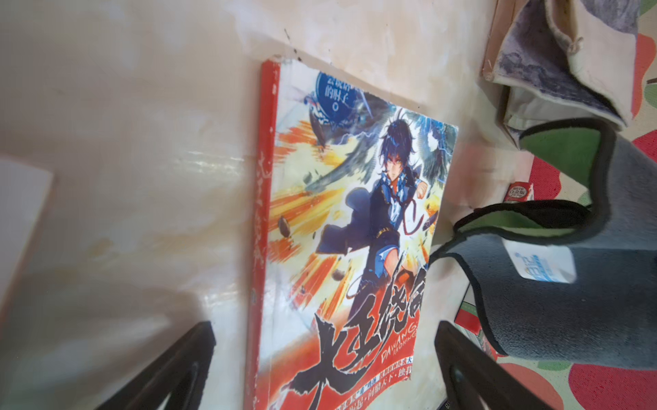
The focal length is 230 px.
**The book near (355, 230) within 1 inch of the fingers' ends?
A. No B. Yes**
A.

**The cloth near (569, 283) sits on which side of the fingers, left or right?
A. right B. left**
A.

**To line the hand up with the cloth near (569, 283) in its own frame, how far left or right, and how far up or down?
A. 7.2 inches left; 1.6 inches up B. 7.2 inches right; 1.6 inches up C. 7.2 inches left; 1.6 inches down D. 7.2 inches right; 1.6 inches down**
D.

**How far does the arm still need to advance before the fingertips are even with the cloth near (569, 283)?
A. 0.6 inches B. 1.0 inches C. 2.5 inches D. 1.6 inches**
C.

